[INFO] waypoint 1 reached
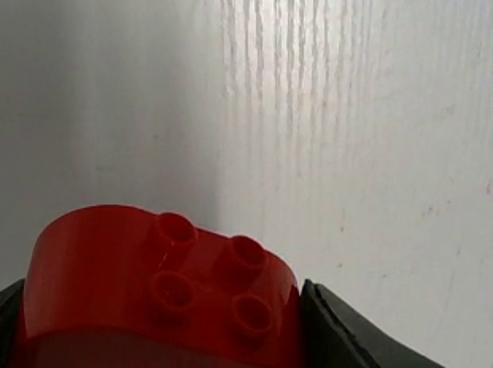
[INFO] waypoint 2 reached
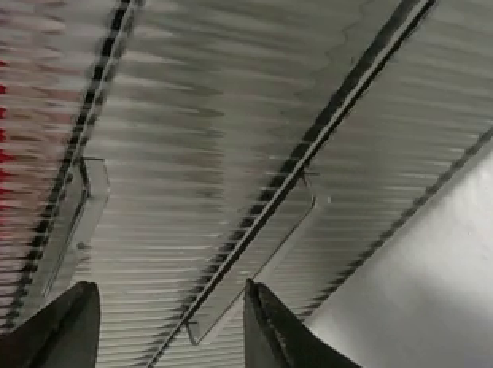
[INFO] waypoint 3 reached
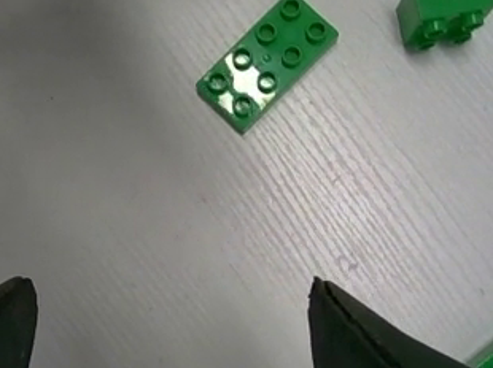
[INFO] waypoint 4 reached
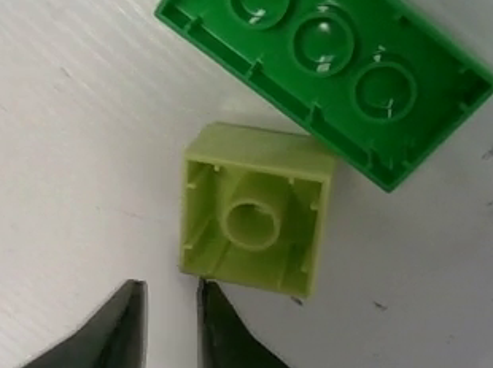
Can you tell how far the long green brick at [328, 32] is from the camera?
129 mm
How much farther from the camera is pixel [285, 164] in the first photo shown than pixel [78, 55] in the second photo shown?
111 mm
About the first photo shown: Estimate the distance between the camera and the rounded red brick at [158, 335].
106 mm
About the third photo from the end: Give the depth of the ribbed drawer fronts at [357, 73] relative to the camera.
125 mm
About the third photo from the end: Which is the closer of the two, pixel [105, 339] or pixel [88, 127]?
pixel [88, 127]
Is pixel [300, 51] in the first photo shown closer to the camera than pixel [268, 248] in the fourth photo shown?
no
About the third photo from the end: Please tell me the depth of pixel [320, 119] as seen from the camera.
132 mm
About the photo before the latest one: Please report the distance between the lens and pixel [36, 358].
284 mm
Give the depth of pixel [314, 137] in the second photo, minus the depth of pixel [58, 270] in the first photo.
22 mm
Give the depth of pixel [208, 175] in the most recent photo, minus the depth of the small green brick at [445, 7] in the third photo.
-132 mm
